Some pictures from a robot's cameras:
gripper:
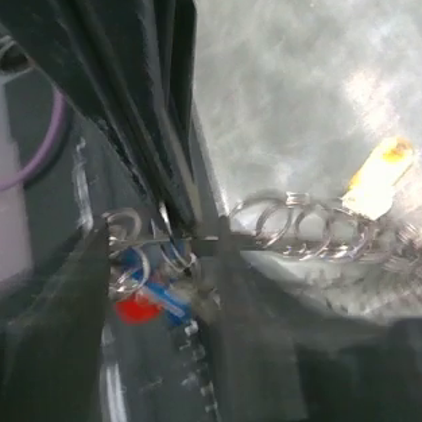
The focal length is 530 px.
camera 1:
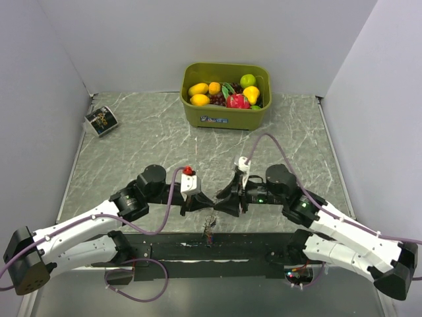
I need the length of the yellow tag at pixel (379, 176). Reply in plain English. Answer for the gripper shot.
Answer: I'd put the yellow tag at pixel (379, 176) at 2.3 in.
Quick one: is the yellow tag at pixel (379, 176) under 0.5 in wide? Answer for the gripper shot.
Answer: no
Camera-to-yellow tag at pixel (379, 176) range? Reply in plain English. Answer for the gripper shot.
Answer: Looks like 13.6 in.
